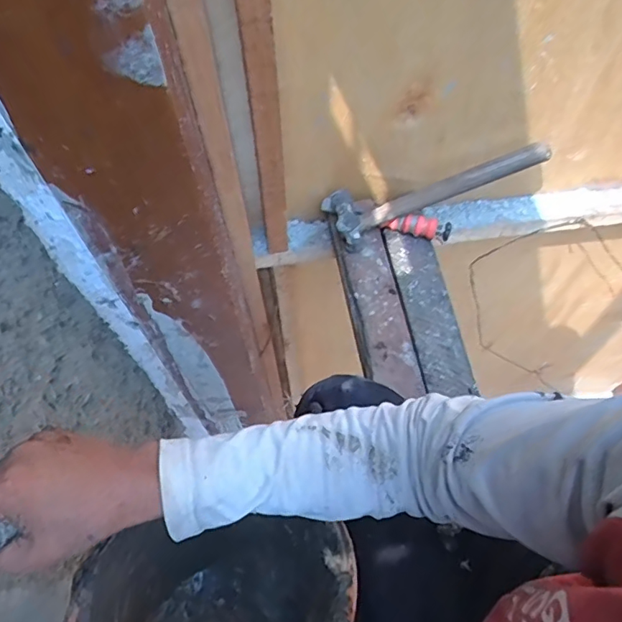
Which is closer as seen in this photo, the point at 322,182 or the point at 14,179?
the point at 14,179

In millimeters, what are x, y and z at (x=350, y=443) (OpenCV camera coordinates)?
(30, 103, 398)

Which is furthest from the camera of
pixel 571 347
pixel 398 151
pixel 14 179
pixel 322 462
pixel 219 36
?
pixel 571 347

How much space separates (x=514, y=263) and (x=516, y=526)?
90.6 centimetres

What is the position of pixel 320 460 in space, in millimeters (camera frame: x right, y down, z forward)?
(7, 114, 391)

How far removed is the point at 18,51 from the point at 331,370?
109.3 cm

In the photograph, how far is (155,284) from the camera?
2.288ft

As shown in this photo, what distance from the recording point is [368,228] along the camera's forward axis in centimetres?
80.1

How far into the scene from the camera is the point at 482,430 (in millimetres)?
356

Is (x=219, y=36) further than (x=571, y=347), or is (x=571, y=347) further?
(x=571, y=347)

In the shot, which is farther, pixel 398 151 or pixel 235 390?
pixel 235 390

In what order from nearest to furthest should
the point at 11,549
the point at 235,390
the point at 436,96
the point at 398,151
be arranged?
the point at 11,549
the point at 436,96
the point at 398,151
the point at 235,390

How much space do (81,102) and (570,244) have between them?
93.6 cm

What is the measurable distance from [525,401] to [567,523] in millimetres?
92

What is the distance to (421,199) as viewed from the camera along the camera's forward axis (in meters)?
0.796

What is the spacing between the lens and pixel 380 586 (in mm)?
498

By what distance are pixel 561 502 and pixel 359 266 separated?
0.532 m

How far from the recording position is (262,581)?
1.949ft

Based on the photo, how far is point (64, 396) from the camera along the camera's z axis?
0.622 metres

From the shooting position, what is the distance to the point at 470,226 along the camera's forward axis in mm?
909

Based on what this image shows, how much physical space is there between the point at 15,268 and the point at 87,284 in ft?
0.462

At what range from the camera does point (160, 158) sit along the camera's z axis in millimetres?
516

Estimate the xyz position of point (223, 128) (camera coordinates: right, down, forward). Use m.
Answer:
(-0.107, -0.223, 0.626)
